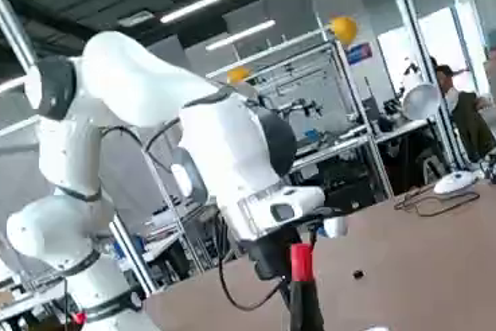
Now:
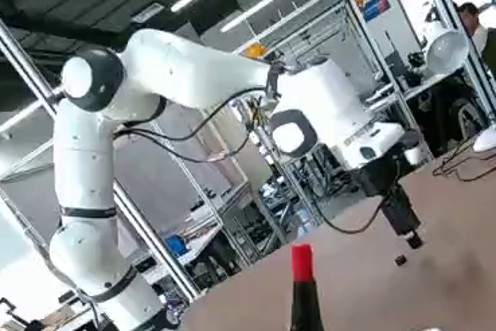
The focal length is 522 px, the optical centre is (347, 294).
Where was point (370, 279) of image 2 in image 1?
[328, 287]
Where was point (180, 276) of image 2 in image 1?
[141, 270]
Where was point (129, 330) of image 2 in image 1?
[92, 306]
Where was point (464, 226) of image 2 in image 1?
[417, 252]
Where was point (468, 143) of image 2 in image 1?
[429, 186]
